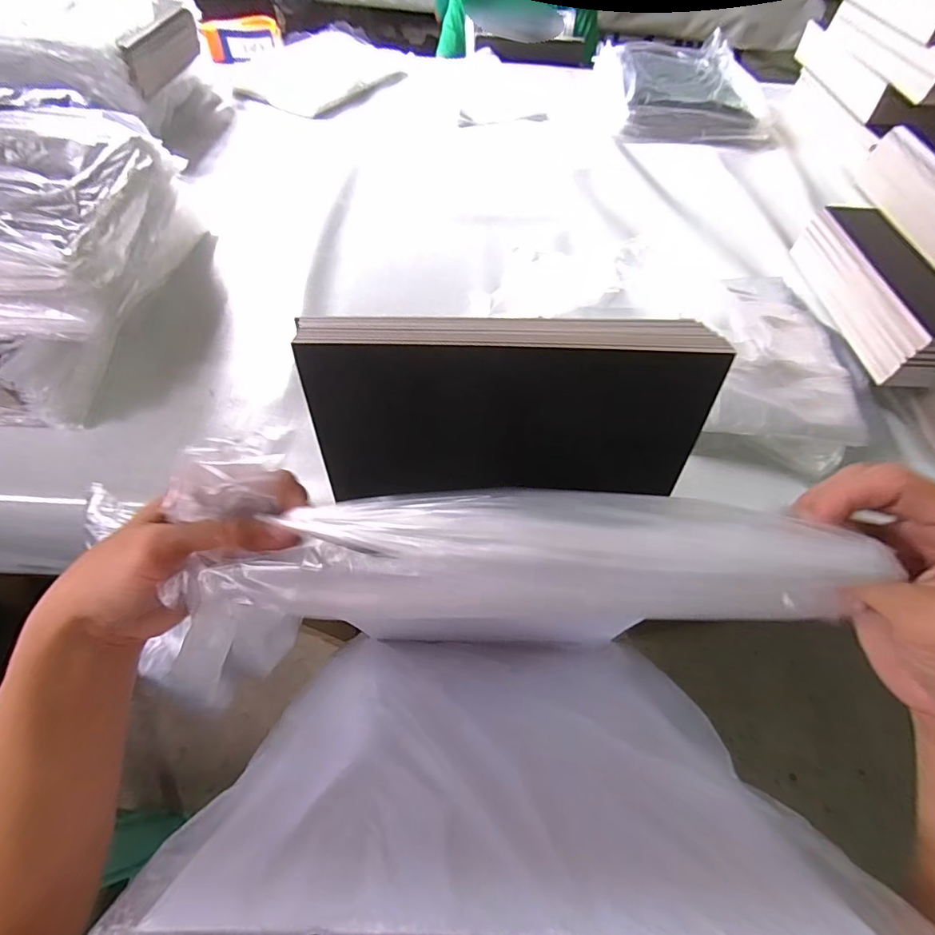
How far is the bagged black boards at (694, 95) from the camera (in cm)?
98.5
